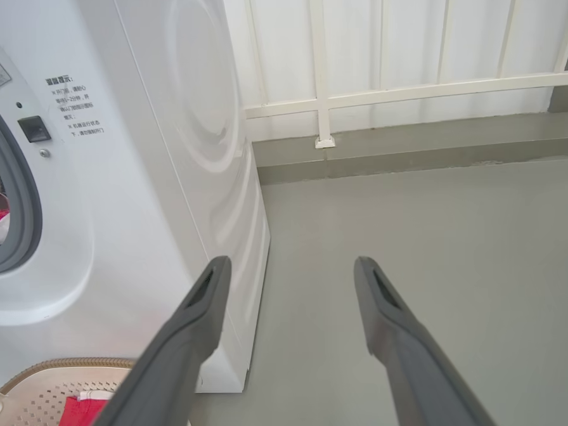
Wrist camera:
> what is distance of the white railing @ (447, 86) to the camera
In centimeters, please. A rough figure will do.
About 115 cm.
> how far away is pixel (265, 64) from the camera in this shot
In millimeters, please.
Roughly 1215 mm from the viewpoint.
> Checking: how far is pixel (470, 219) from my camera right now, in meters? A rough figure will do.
0.86 m, roughly.
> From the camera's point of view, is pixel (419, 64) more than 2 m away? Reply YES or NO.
NO
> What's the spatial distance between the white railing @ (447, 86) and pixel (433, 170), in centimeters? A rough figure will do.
30 cm or so.
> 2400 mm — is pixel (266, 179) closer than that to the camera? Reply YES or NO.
YES
